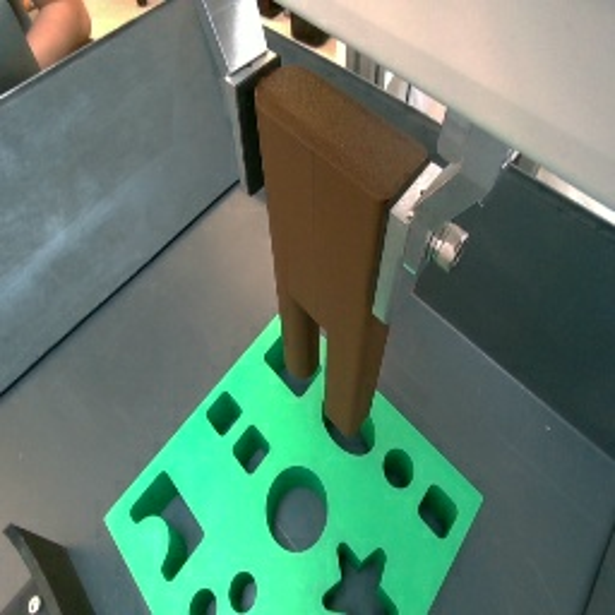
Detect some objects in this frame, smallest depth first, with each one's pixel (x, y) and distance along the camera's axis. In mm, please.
1. black bracket: [54, 577], 306 mm
2. green shape sorting board: [193, 532], 352 mm

